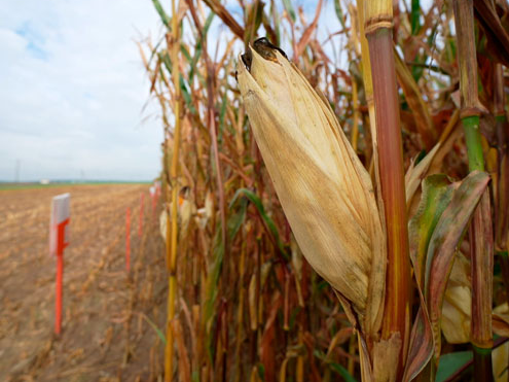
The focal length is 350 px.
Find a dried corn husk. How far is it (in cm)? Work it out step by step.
Pixel: (316, 177)
Edge pixels: (254, 43), (379, 319)
Span in the image = √((379 - 254)² + (319 - 43)²) = 303 px
Real span ≈ 23.0 cm
Distance from the camera = focal length × real span / span in the image = 350 × 23.0 / 303 = 26.6 cm
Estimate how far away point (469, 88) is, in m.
0.290
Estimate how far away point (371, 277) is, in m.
0.264
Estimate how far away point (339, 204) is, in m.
0.262
